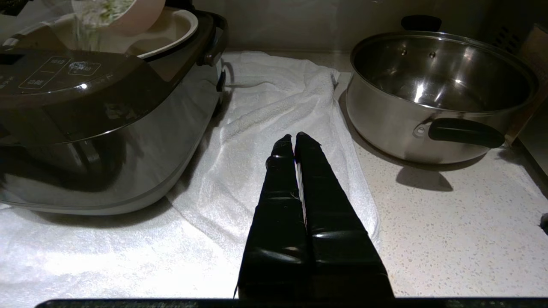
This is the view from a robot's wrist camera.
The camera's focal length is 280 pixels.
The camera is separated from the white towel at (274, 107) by 494 mm.
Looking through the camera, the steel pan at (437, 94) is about 486 mm away.
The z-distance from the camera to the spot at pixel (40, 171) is 258 mm.
